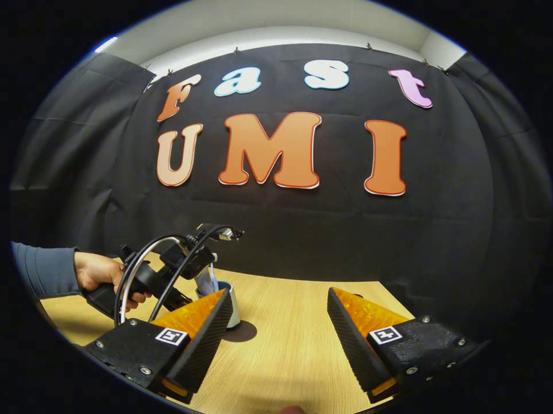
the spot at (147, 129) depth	74 centimeters
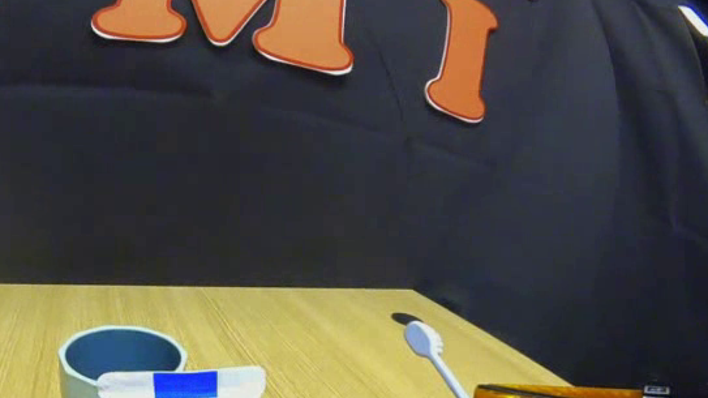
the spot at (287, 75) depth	59 centimeters
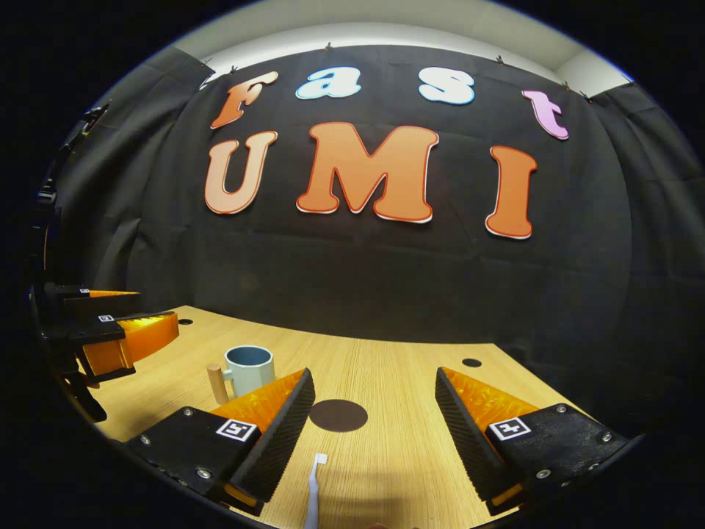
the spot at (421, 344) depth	59 centimeters
